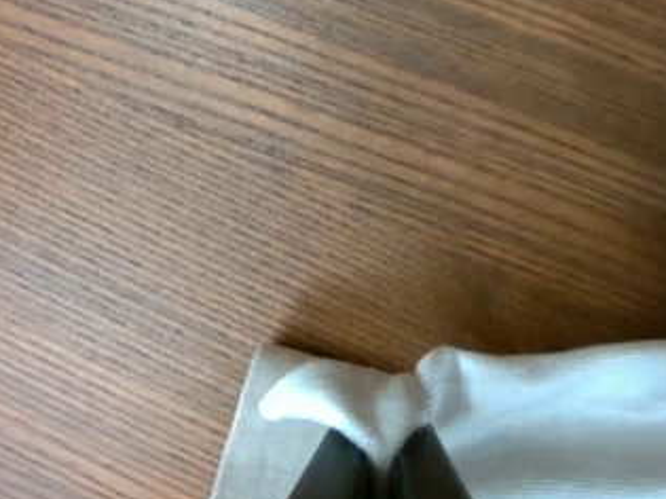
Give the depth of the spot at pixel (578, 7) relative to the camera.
125 mm
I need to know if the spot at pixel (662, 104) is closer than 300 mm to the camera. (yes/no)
Yes
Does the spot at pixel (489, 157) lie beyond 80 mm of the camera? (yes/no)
Yes
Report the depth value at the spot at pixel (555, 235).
139 mm
